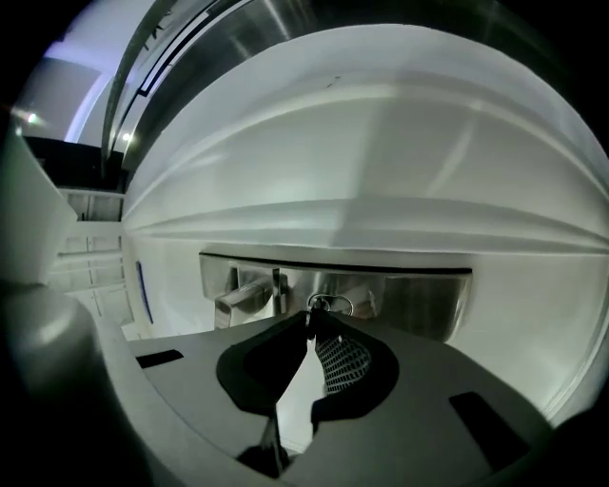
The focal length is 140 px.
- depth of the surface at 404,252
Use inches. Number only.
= 4.1
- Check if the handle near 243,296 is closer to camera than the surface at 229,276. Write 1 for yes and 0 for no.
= 1
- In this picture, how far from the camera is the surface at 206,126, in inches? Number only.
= 4.3
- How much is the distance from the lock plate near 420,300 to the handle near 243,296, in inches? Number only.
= 6.0
